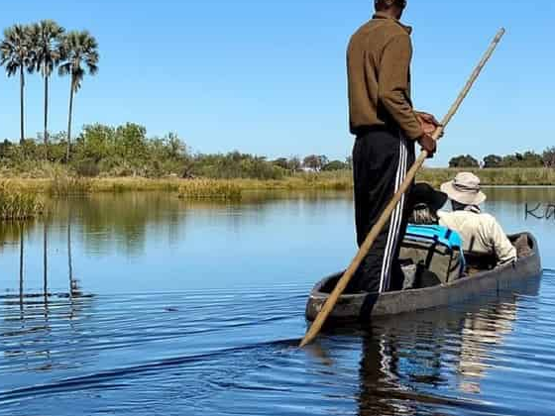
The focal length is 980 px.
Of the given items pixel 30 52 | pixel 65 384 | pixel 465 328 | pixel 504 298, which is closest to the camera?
pixel 65 384

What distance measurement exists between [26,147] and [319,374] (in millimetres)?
69186

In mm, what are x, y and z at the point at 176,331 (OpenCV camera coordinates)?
(-798, 979, 7748)

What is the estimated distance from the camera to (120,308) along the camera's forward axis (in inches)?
371

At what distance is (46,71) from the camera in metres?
64.8

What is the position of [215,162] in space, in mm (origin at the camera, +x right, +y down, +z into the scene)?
(-4138, -3009, 65557)

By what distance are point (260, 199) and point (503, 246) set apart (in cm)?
3253

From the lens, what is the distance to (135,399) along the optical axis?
5.29 metres

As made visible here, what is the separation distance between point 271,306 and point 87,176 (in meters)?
47.6

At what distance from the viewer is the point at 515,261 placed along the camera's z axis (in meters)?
10.8

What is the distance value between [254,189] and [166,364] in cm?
4909

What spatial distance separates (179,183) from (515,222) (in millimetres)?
25384

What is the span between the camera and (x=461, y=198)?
10442 millimetres

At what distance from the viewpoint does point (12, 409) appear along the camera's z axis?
510 cm

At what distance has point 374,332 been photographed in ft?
25.0

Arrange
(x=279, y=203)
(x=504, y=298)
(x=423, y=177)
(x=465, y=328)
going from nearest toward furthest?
(x=465, y=328), (x=504, y=298), (x=279, y=203), (x=423, y=177)

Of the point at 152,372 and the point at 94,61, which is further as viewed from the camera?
the point at 94,61

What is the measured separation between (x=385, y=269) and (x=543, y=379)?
232 centimetres

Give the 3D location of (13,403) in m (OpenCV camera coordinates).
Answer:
(-1.42, 1.05, 5.24)

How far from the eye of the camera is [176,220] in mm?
26073

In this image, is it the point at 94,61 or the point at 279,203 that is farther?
the point at 94,61

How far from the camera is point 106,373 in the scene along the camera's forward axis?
5988 mm

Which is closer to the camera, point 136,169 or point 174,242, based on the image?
point 174,242
